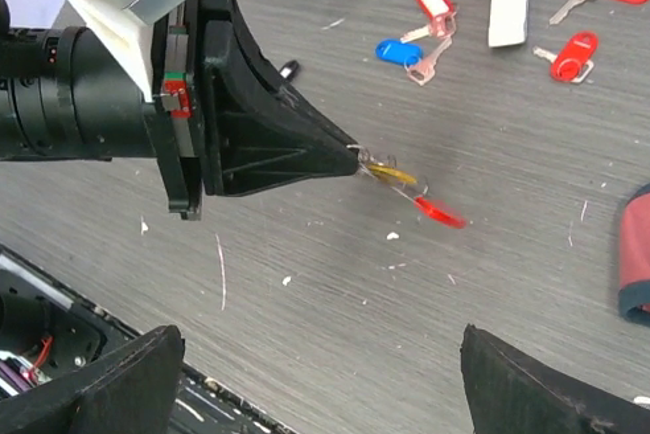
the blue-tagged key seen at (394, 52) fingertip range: 41.7 centimetres
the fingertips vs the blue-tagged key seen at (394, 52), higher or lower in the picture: lower
